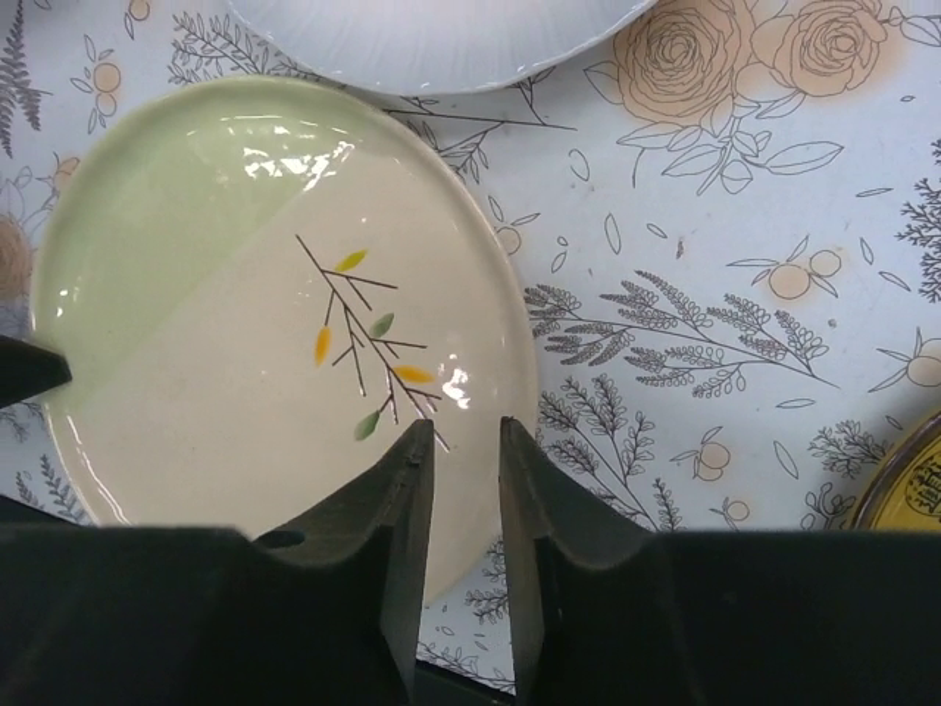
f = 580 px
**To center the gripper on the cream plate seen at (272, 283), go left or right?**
Left

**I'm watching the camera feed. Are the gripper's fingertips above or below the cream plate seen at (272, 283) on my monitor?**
Below

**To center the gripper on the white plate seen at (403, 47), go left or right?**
Left

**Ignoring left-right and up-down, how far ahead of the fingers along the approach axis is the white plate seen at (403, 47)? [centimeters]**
8.8 centimeters

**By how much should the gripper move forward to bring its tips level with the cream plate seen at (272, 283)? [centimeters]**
7.7 centimeters

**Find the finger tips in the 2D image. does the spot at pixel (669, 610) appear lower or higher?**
Lower

